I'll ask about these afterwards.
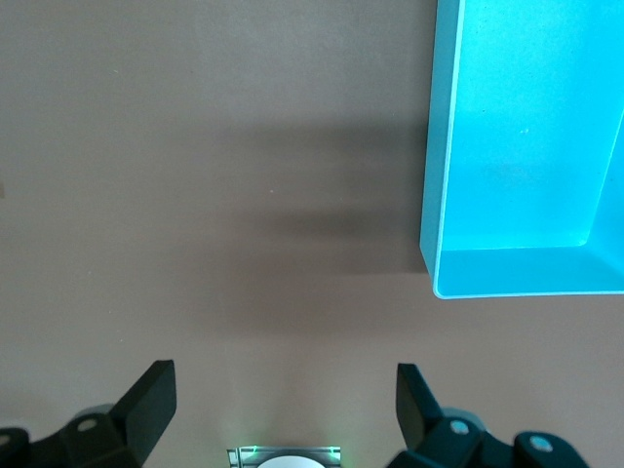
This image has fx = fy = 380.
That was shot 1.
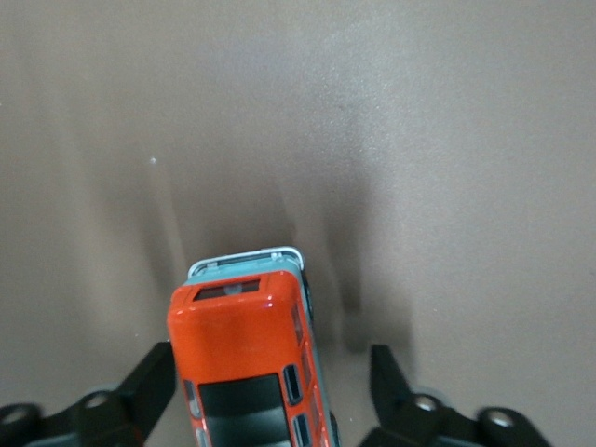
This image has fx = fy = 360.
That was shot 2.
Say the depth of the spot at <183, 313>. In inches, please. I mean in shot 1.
21.4
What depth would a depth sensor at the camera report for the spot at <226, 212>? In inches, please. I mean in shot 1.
19.0
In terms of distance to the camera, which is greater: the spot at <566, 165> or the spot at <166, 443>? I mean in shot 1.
spot at <166, 443>
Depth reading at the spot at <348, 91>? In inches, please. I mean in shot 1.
16.8
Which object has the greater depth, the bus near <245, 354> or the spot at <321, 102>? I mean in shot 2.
spot at <321, 102>
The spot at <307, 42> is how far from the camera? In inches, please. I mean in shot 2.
6.0
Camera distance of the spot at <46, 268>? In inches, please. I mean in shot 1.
20.3
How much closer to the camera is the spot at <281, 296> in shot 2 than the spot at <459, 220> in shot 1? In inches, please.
14.4
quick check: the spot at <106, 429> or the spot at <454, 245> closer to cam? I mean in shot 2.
spot at <106, 429>
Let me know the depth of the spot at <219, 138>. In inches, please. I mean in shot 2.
6.3
